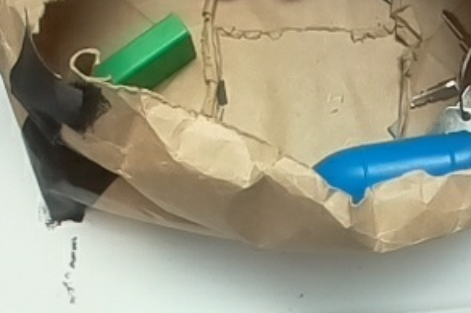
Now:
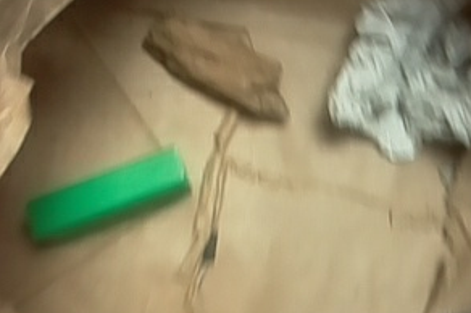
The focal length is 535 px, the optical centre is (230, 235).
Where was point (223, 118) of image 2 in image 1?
[205, 0]
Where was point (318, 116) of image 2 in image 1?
out of view
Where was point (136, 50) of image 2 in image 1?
out of view
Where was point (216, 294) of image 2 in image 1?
[235, 126]
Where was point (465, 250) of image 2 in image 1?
[417, 46]
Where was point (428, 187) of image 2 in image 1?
[375, 9]
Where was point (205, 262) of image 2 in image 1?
[220, 101]
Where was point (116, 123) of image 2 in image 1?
[128, 23]
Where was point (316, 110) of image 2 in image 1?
out of view
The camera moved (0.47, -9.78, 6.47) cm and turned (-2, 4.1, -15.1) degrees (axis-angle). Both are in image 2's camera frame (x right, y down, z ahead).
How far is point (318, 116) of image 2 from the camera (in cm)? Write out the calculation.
In image 1: out of view, so can't triangulate
Depth ~ 23.9 cm
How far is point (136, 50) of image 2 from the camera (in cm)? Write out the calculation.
In image 1: out of view, so can't triangulate
Depth ~ 23.3 cm
